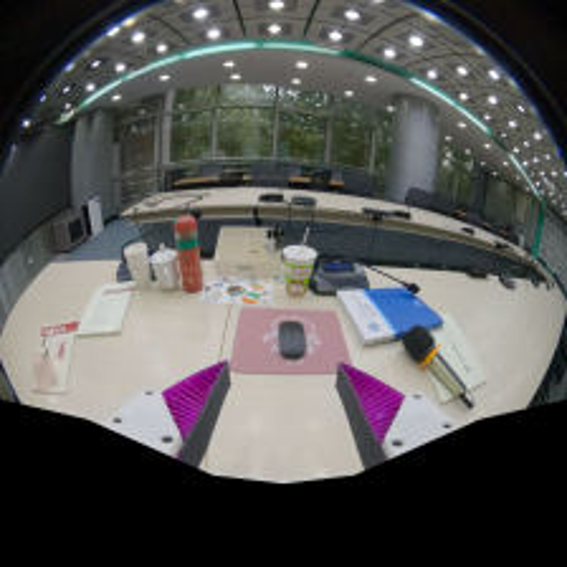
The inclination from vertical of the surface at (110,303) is 90°.
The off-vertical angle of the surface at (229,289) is 89°.
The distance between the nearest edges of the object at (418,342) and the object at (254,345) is 13.0 centimeters.
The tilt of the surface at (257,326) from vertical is 89°.
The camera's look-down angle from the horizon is 33°.
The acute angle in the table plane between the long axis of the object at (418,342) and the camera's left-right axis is 50°.
